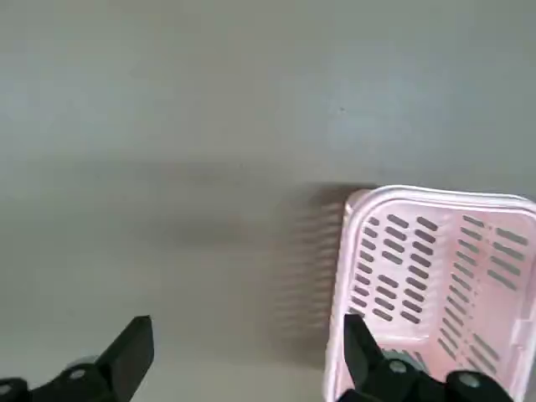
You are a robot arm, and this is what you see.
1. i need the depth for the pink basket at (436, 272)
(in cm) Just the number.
46.6
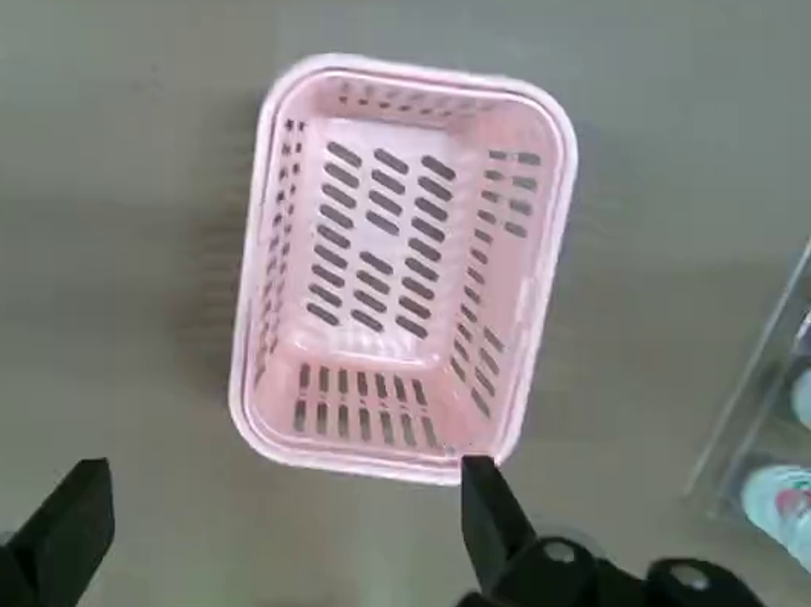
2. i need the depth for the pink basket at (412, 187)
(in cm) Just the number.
52.1
